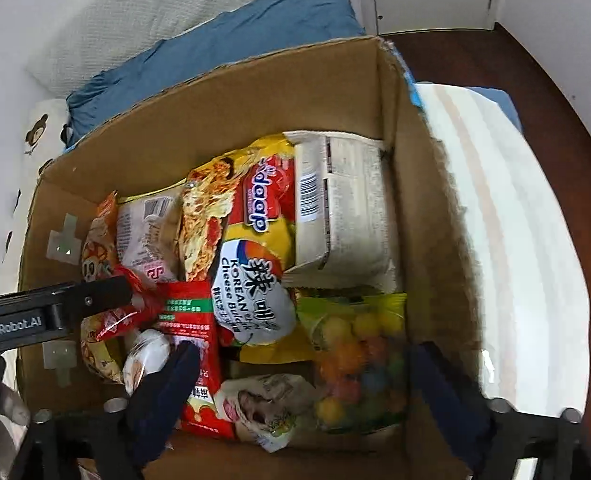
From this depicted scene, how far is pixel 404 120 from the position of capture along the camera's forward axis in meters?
0.146

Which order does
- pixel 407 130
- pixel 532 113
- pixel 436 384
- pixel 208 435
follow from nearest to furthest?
pixel 436 384
pixel 407 130
pixel 208 435
pixel 532 113

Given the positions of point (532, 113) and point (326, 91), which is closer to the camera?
point (326, 91)

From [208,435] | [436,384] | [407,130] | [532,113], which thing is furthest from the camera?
[532,113]

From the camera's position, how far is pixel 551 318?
149 mm

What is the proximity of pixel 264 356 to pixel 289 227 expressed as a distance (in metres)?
0.093

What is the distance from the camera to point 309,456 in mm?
174

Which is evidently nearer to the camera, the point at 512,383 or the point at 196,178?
the point at 512,383

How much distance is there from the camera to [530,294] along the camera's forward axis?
162 millimetres

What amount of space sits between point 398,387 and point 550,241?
0.167m

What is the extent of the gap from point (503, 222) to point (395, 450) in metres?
0.193

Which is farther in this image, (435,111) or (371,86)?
(435,111)

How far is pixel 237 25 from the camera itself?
101.0 centimetres

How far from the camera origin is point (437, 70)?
1.170 m

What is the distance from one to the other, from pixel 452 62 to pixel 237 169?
1.550 meters

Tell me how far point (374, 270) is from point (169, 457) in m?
0.212

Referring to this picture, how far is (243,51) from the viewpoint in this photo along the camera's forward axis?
0.967m

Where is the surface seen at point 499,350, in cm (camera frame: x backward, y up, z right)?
(-16.0, -7.5, 14.5)

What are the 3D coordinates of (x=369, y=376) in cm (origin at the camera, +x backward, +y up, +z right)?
(-16.5, -8.5, 4.6)

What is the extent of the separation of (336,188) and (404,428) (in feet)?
0.574

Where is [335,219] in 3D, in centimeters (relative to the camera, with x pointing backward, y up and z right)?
(-17.5, 1.2, 2.4)

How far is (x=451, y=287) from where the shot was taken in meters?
0.109

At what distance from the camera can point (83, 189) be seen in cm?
26.2
